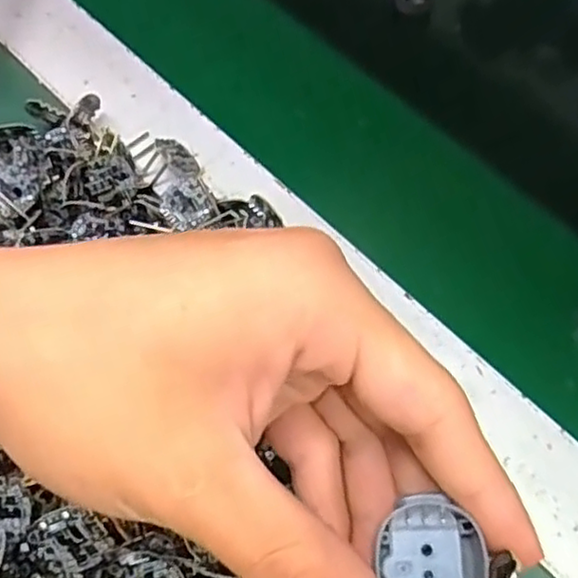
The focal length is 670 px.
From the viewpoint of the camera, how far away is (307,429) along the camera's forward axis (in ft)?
0.589

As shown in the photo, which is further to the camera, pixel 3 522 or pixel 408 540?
pixel 3 522

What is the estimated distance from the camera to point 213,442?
13.6cm

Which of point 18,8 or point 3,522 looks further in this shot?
point 18,8

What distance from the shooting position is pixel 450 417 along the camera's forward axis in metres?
0.146

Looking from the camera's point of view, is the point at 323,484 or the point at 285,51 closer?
the point at 323,484

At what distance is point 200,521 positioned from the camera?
0.136 m

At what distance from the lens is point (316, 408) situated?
7.11 inches

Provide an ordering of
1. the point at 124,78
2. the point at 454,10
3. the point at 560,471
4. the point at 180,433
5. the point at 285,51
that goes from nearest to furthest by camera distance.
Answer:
the point at 180,433, the point at 560,471, the point at 124,78, the point at 285,51, the point at 454,10

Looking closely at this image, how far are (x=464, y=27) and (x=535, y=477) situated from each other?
90.2 cm

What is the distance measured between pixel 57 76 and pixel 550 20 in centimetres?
85.4

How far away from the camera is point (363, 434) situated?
0.590ft

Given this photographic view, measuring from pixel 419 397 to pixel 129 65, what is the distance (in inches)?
11.69

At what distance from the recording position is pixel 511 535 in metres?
0.150

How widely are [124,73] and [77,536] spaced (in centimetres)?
25.4

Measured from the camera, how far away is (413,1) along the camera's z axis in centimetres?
40.5

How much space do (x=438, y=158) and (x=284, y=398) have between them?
0.232 m

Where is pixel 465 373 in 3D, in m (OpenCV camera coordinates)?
(0.077, 0.037, 0.292)

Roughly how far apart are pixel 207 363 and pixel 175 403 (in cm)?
1.0

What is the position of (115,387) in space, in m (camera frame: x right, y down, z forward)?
(-0.035, 0.020, 0.136)

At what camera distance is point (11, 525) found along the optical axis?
0.714 feet

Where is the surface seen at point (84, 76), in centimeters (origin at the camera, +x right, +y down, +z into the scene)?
(-11.3, -11.7, 37.1)

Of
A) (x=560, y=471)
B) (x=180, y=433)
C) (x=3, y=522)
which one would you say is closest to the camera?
(x=180, y=433)
